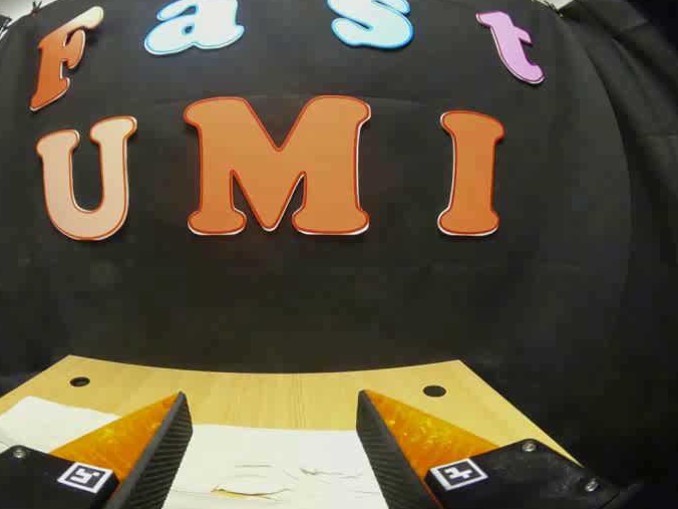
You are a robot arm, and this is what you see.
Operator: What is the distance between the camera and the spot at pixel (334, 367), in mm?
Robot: Approximately 733 millimeters.
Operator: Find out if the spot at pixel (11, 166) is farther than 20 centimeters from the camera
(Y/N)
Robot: Y
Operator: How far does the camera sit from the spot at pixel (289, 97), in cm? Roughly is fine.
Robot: About 55 centimeters from the camera.
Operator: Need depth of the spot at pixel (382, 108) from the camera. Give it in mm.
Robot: Depth: 585 millimeters.
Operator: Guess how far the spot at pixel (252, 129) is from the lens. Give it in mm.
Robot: 543 millimeters or so.
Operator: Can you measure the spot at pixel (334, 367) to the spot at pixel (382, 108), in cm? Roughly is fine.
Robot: Estimated: 66 centimeters.
